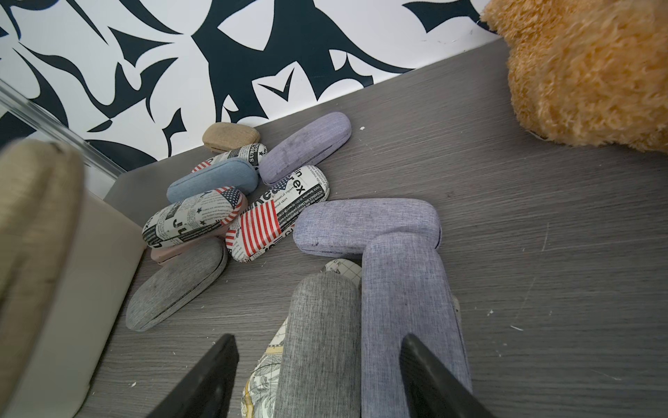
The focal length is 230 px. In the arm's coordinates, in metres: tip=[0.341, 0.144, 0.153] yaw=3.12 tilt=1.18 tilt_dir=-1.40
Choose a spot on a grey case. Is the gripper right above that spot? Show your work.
Grey case: pixel (317, 326)
Going straight down, the gripper lands at: (368, 367)
Offset right in the image ≈ -0.034 m
Offset up in the image ≈ 0.024 m
Image right, in the arm's axes = (cos(yaw), sin(yaw)) = (cos(3.12), sin(3.12)) = (-1.000, 0.022)
Image up, in the arm's axes = (-sin(yaw), cos(yaw)) = (-0.022, -1.000)
Move = offset right × image right + offset up × image up = -0.034 × (-1.000, 0.022) + 0.024 × (-0.022, -1.000) = (0.033, -0.025) m
Goal = tip + move = (0.341, 0.144) + (0.033, -0.025) = (0.374, 0.119) m
Length of the move = √(0.033² + (-0.025)²) = 0.041 m
Lined up (within 0.02 m)? 0.041 ≥ 0.02, so no
